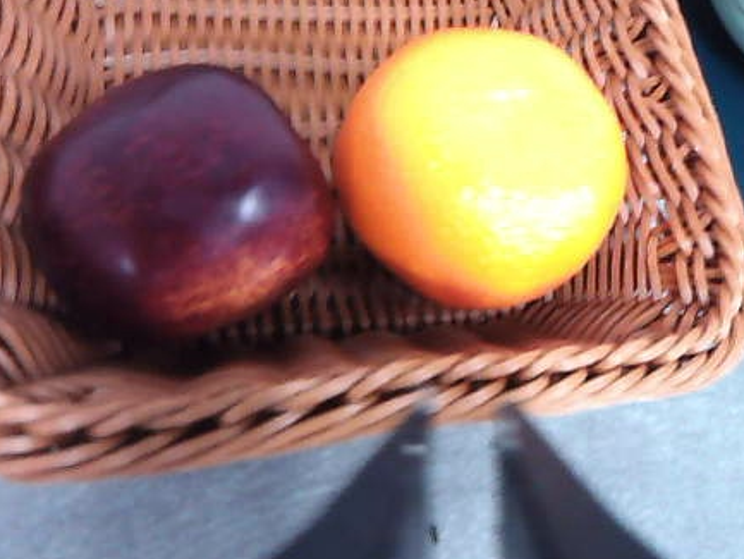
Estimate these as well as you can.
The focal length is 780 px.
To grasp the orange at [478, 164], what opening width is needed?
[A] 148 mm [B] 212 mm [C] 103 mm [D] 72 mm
D
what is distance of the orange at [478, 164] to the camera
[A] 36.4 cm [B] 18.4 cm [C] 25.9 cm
B
